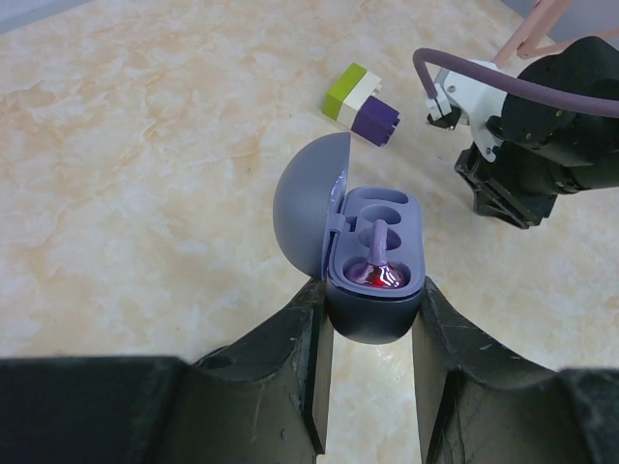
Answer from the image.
Q1. How wide should I open the fingers to get around the block at pixel [377, 116]?
Options: 2.4 cm | 0.7 cm | 4.4 cm | 1.3 cm
A1. 4.4 cm

Q2. Is the grey-purple charging case at pixel [323, 217] nearer to the camera than the block at pixel [377, 116], or the other way round?
Options: the block | the grey-purple charging case
A2. the grey-purple charging case

Q3. need distance the grey-purple charging case at pixel [323, 217] to the block at pixel [377, 116]
Options: 52.8 cm | 25.9 cm | 37.0 cm
A3. 37.0 cm

